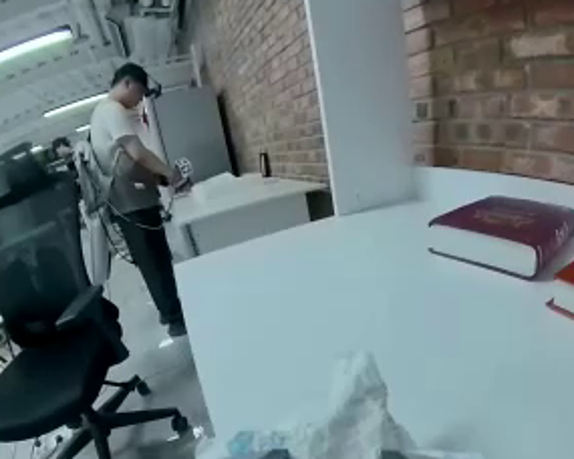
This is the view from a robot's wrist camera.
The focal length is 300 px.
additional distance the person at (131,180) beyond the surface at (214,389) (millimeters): 1230
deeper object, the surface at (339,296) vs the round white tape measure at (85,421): round white tape measure not found
